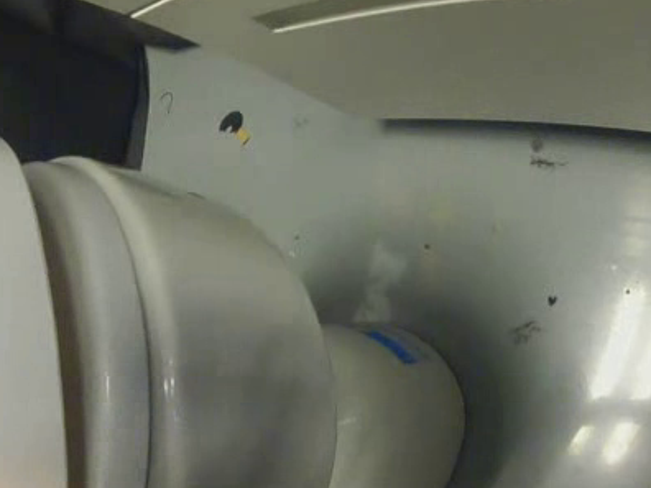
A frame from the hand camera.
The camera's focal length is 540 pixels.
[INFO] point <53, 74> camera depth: 33.4 in.
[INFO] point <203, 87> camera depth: 29.3 in.
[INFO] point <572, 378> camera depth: 14.9 in.
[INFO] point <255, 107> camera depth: 25.9 in.
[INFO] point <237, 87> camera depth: 27.1 in.
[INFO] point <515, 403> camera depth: 15.8 in.
